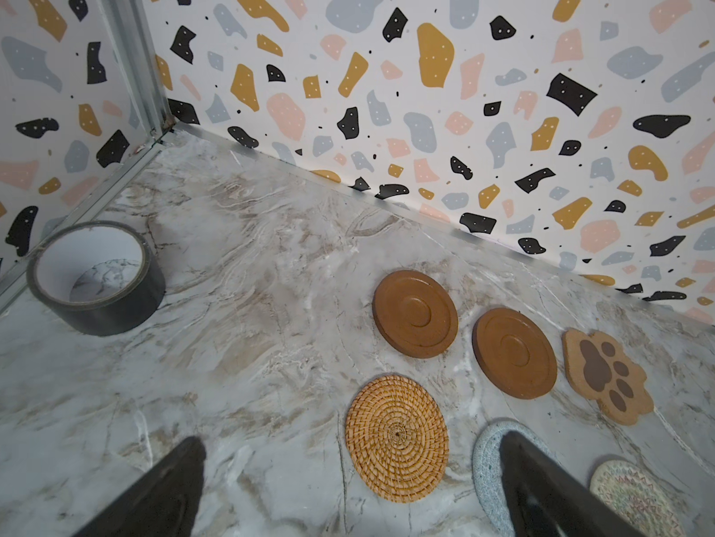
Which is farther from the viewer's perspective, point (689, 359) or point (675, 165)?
point (689, 359)

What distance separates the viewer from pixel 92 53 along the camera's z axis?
36.4 cm

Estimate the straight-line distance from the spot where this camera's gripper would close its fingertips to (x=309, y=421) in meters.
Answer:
0.216

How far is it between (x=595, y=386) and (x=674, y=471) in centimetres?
11.6

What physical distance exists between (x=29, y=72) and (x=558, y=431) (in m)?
0.674

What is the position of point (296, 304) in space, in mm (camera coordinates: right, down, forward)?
(-71, 41, 348)

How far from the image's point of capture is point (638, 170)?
15.73 inches

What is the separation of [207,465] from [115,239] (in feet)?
0.736

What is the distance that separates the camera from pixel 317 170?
49.9cm

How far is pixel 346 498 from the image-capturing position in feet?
0.852

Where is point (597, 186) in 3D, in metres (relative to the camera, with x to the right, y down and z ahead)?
(0.327, -0.104, 0.425)

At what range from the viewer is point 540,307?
0.444 meters

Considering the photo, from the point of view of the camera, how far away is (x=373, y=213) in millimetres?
461

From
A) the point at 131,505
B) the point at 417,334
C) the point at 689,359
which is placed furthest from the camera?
the point at 689,359

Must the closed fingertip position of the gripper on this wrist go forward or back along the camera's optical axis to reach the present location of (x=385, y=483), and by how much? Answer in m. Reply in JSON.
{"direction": "forward", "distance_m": 0.179}

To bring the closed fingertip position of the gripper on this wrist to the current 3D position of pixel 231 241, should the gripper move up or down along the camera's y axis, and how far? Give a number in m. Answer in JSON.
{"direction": "up", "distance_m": 0.086}

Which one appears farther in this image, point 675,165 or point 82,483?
point 675,165

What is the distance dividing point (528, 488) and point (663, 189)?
51.0 cm

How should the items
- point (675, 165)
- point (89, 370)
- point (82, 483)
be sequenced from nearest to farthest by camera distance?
point (82, 483) < point (89, 370) < point (675, 165)

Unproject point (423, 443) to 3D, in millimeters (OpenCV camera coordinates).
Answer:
(66, 164, 297)

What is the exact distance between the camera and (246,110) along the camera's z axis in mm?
450

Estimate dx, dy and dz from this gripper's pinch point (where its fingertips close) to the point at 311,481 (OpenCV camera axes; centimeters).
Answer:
(-3.8, 12.2, 16.8)

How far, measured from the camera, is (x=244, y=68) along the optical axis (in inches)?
16.03

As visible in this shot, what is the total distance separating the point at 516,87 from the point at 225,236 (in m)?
0.382

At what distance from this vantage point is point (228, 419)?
26.9 cm

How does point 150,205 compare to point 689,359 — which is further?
point 689,359

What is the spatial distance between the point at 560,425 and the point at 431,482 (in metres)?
0.182
